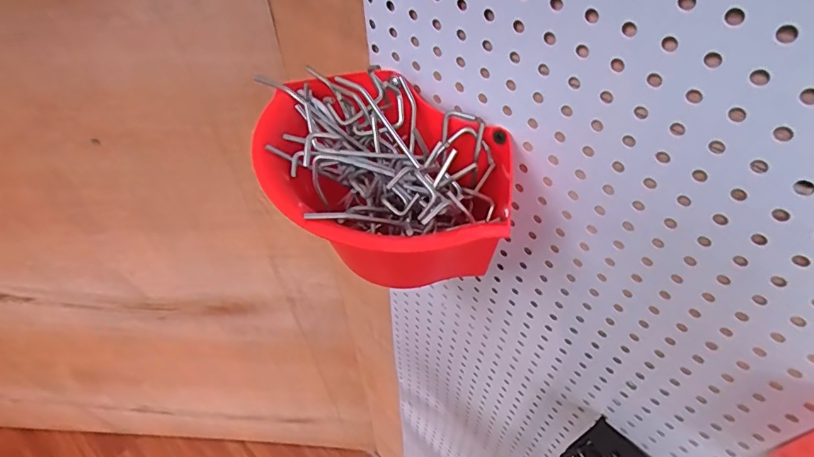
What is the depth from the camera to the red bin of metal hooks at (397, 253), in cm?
29.0
